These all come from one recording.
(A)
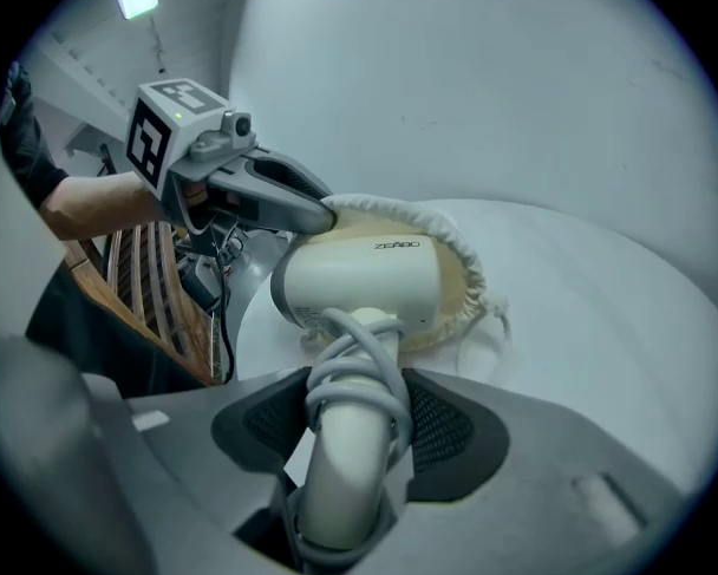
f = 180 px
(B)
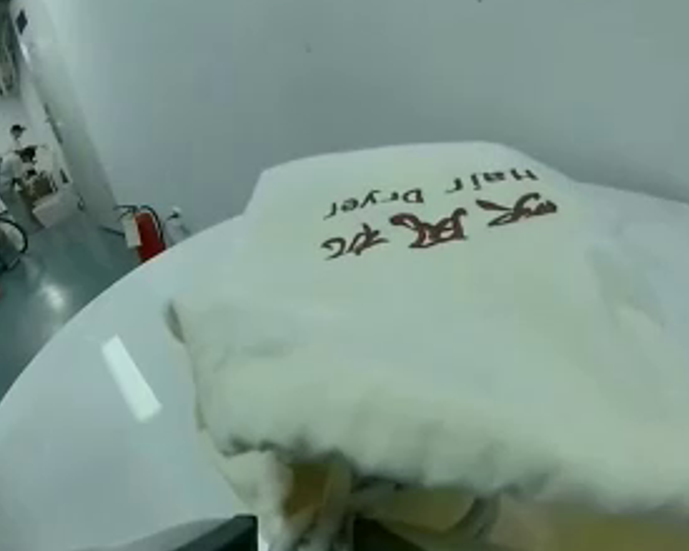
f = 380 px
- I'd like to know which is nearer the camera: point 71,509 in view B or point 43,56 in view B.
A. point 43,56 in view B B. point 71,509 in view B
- B
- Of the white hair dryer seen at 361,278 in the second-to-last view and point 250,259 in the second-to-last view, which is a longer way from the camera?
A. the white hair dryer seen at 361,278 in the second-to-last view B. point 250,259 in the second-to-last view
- B
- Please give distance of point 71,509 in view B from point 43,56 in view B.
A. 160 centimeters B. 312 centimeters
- B
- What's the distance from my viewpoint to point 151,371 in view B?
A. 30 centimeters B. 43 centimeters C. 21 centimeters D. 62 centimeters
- C
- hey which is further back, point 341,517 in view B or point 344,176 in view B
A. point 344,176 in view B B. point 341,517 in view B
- A
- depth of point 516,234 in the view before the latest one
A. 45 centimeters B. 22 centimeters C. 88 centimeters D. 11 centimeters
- B
